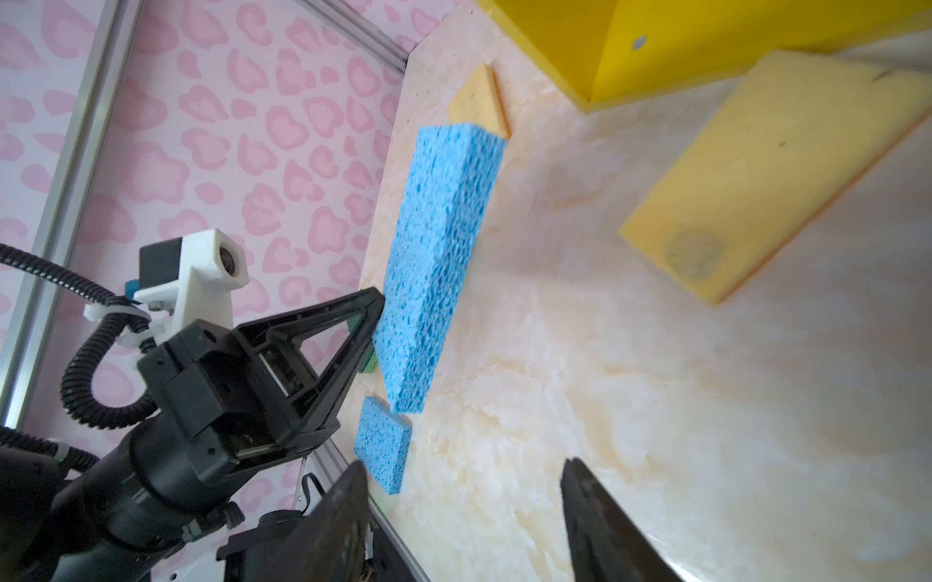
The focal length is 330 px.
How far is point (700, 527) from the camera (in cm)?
17.3
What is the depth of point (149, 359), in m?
0.144
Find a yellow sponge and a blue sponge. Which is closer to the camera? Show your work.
Yellow sponge: pixel (813, 116), depth ≈ 15.4 cm
Blue sponge: pixel (457, 152), depth ≈ 12.6 cm
Depths: 12.6 < 15.4
Closer: blue sponge
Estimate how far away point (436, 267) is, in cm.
13.3
